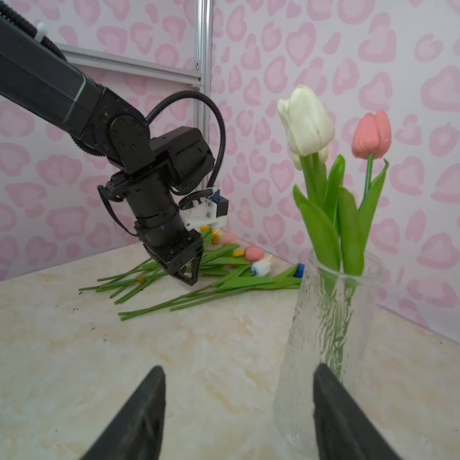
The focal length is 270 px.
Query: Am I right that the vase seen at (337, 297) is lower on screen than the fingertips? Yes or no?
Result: No
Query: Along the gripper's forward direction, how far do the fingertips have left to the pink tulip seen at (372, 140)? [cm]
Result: 20.3
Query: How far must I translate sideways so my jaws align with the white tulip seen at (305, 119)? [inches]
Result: right: 2.0
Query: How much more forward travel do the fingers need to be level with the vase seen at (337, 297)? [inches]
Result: 4.5
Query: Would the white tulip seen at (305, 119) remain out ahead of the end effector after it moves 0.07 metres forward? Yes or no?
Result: Yes
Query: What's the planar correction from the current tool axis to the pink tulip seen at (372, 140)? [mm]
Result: right: 133 and up: 40
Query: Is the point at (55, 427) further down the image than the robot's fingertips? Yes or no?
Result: Yes
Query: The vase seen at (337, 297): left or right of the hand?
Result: right
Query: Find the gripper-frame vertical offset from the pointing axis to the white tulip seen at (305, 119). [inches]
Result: up: 2.6
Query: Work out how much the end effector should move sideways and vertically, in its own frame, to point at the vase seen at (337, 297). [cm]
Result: right: 8.6 and down: 6.4
